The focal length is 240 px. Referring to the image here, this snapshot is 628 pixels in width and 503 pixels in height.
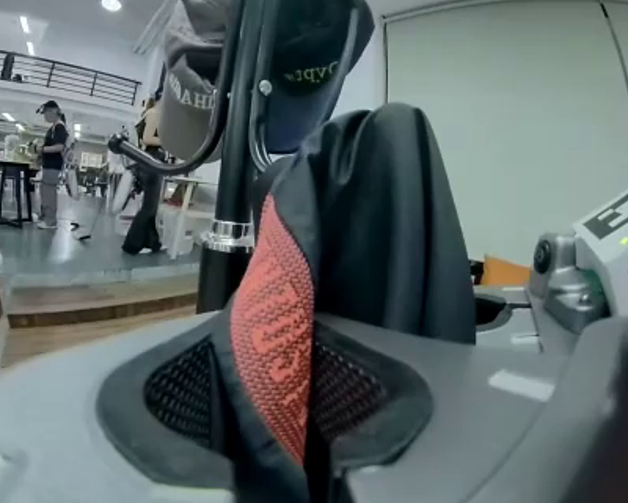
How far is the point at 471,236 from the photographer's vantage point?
1.473 meters

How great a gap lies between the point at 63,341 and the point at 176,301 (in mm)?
801

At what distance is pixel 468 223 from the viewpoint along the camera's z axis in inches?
57.98

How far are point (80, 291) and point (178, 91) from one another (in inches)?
69.64

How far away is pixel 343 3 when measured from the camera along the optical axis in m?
0.143

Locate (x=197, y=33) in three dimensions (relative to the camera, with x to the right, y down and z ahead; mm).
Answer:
(-110, -216, 153)

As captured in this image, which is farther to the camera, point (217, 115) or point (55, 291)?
point (55, 291)

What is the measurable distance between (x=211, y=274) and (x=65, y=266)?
2091 mm

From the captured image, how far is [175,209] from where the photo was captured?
6.418 ft

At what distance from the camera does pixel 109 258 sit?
1.573 metres

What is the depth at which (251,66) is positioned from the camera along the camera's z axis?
0.144m

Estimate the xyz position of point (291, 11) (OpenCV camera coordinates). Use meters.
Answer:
(-0.010, -0.218, 0.149)

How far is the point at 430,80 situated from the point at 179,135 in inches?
74.97

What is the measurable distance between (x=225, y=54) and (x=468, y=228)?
5.638ft

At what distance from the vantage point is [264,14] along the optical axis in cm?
13.1

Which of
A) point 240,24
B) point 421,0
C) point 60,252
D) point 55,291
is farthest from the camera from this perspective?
point 60,252

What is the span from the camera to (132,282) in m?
1.487

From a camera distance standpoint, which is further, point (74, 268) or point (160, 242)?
point (160, 242)

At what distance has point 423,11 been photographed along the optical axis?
1.245 meters

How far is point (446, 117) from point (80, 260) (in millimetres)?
3023

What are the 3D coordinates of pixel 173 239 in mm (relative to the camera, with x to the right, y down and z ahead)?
(-1270, -64, 1927)

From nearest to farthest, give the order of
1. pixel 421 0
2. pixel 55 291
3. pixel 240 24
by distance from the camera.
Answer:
pixel 240 24 → pixel 55 291 → pixel 421 0

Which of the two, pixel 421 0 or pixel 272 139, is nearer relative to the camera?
pixel 272 139
